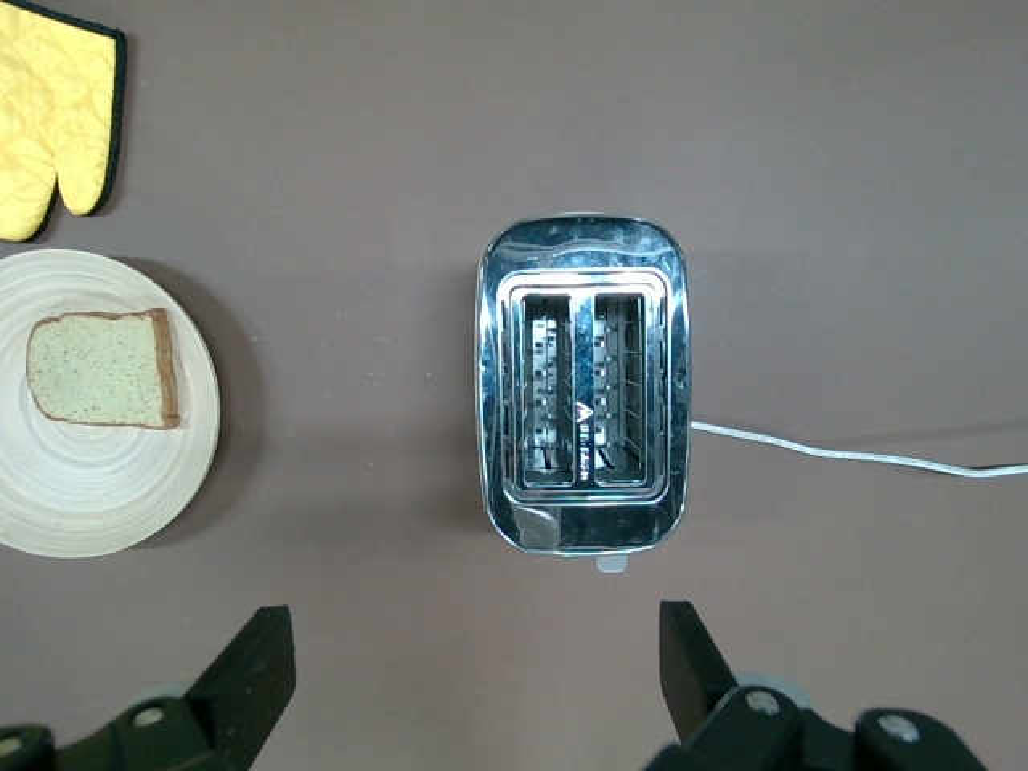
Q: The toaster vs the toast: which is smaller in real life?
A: the toast
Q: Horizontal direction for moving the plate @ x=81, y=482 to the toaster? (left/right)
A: right
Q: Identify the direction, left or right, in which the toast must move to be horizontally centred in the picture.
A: right
